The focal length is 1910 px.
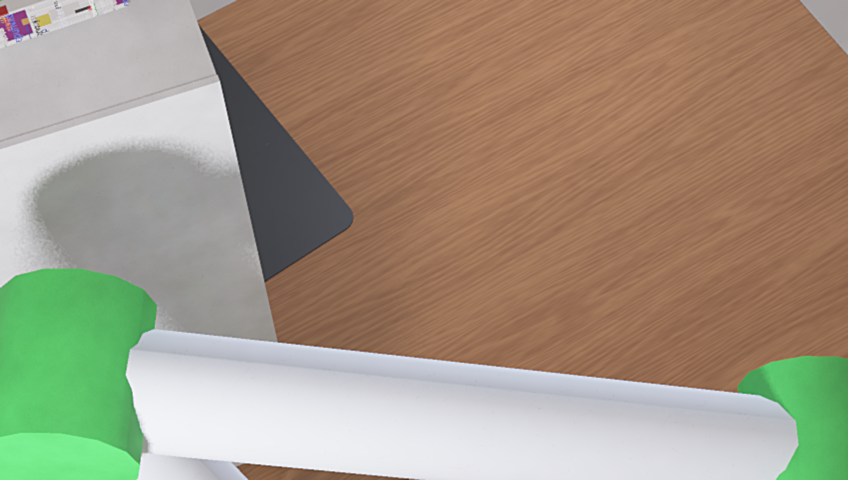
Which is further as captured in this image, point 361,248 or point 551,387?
point 361,248

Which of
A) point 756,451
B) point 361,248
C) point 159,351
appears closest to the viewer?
point 159,351

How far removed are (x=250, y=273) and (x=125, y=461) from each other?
35.5 centimetres

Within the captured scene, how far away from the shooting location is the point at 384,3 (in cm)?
212.2

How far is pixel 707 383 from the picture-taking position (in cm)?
189.2

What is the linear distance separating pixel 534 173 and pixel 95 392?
2.927ft

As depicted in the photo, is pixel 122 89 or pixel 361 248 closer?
pixel 122 89

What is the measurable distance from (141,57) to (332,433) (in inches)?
11.53

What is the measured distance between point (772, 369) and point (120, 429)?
1.535ft

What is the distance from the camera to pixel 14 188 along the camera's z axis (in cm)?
132.8

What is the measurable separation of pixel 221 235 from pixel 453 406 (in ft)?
0.972

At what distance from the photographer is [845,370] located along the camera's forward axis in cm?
135.1

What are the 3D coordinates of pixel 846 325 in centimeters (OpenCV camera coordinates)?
(42.3, 8.6, 191.8)

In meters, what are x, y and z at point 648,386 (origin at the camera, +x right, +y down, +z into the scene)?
(0.156, 0.102, 1.334)

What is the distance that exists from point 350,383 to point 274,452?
67 mm

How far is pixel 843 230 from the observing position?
1969 millimetres

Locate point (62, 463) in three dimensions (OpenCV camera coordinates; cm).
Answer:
(-23.0, 14.2, 121.9)

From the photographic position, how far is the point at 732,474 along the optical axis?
4.323 feet

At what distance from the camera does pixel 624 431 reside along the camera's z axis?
4.255 ft

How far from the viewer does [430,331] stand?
192.8 centimetres

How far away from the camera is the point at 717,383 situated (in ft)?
6.205

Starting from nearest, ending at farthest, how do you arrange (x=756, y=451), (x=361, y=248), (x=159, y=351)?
(x=159, y=351) < (x=756, y=451) < (x=361, y=248)
